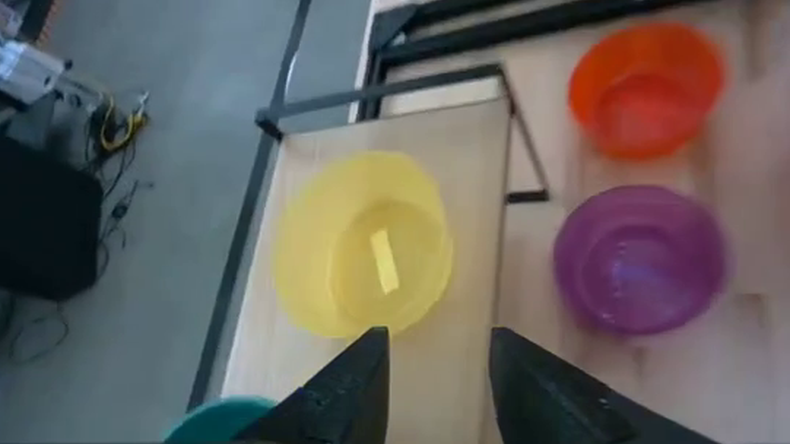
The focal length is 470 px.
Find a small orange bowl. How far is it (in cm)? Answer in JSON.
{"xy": [647, 78], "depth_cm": 43.4}
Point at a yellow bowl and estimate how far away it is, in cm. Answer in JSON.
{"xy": [365, 244], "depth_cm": 32.7}
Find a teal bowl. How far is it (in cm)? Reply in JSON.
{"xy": [215, 421], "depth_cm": 25.4}
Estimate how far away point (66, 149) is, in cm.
264.7
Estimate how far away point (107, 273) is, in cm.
215.6
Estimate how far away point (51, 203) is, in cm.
211.0
